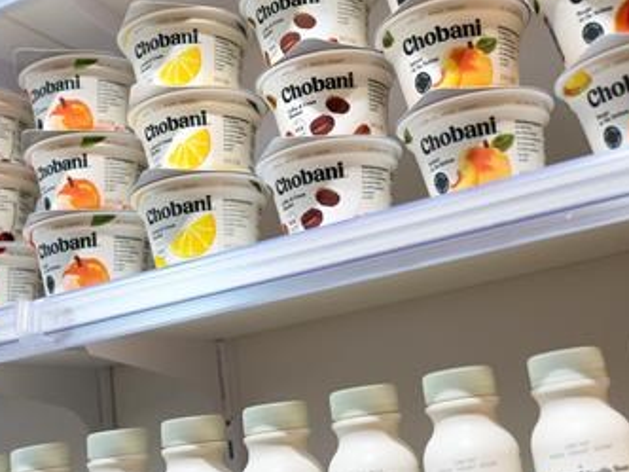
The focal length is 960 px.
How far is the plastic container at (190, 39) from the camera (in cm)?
67.4
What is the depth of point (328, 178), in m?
0.585
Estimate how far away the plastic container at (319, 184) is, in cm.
61.4
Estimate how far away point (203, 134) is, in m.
0.625
